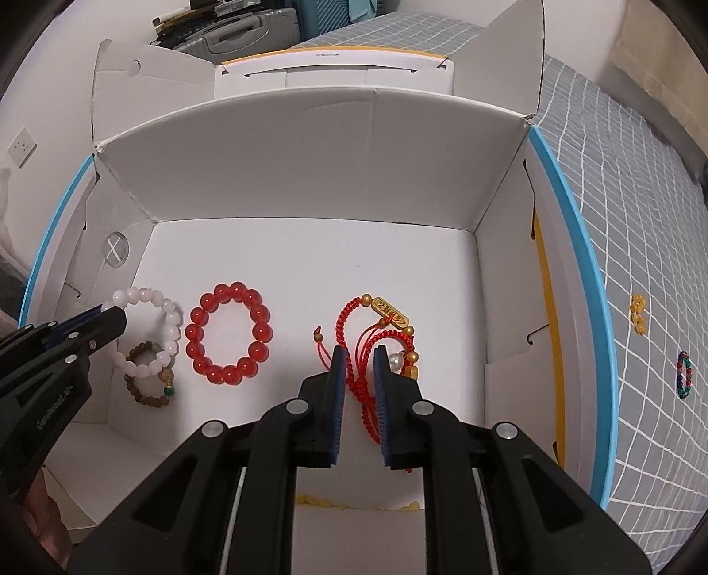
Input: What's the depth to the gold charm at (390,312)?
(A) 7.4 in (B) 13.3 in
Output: A
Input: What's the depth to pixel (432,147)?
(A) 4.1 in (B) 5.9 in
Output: B
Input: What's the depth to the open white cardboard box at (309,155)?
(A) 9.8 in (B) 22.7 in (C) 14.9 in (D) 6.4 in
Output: D
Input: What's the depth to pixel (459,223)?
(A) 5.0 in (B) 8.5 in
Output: B
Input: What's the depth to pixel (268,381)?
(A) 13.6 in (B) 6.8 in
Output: B
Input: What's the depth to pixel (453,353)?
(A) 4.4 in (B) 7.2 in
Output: B
